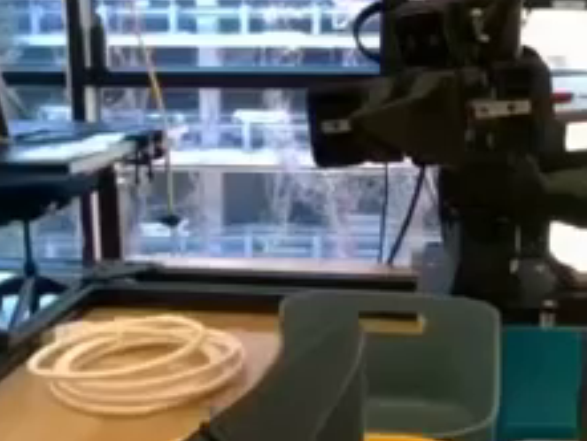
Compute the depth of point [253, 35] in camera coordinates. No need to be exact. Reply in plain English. From the viewpoint of this photo, point [253, 35] is 3.48 m away.
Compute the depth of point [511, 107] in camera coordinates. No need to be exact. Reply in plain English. From the viewpoint of this photo, point [511, 107] is 0.58 m away.
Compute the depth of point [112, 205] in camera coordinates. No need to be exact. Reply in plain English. From the viewpoint of this photo, point [112, 205] is 2.30 m away.
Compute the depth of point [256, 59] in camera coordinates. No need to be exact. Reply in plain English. From the viewpoint of this photo, point [256, 59] is 3.50 m away.
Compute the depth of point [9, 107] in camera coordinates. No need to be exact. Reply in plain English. From the viewpoint of this photo, point [9, 107] is 2.32 m away.
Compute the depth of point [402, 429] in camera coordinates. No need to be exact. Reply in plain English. From the viewpoint of this photo, point [402, 429] is 0.56 m away.
